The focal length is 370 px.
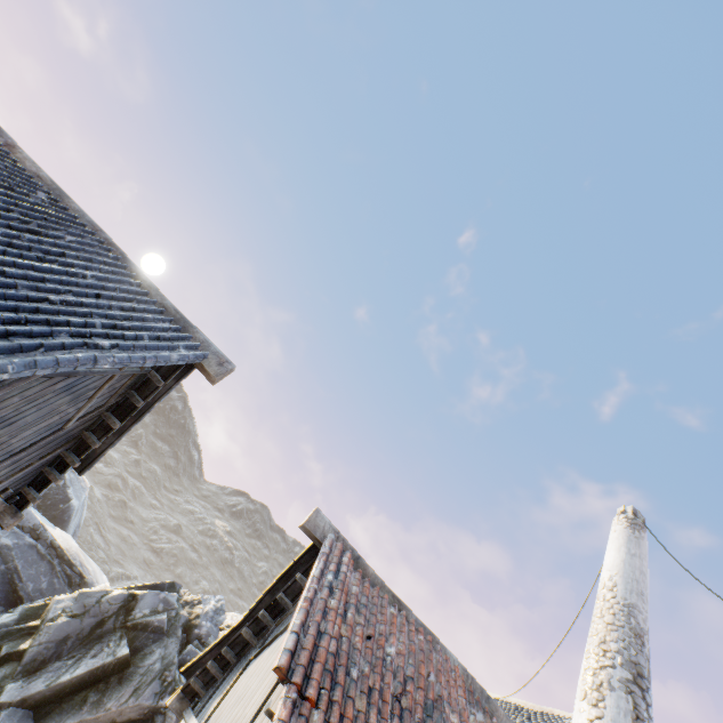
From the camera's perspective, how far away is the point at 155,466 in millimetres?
78330

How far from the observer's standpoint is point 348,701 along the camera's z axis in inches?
148

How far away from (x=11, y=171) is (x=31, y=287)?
9.71ft

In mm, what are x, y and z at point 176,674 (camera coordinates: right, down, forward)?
(-4760, 8050, 9390)

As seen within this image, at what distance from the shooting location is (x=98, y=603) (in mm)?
9935

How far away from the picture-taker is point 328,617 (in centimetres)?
438

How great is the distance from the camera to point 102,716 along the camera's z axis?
8.08 m

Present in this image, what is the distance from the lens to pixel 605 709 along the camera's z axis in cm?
642

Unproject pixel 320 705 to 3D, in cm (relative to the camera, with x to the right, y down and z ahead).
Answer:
(-39, 327, 347)

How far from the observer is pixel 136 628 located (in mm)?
9917

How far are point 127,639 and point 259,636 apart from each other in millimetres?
6698

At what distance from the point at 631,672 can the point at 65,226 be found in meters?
12.2

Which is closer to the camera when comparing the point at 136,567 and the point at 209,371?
the point at 209,371

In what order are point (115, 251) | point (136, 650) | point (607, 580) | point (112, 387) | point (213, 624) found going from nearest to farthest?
point (112, 387)
point (115, 251)
point (607, 580)
point (136, 650)
point (213, 624)

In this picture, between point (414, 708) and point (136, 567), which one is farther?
point (136, 567)

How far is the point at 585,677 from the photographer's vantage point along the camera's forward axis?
703cm

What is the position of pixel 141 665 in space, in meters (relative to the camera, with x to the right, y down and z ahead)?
(-5.51, 7.60, 9.13)

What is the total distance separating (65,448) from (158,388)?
1.54 m

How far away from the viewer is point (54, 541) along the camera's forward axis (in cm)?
1282

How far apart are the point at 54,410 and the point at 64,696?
8.52 m

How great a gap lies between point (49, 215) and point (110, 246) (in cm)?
78

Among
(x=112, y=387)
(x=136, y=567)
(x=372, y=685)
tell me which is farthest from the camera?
(x=136, y=567)

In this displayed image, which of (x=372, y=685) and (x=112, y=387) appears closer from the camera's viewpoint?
(x=372, y=685)
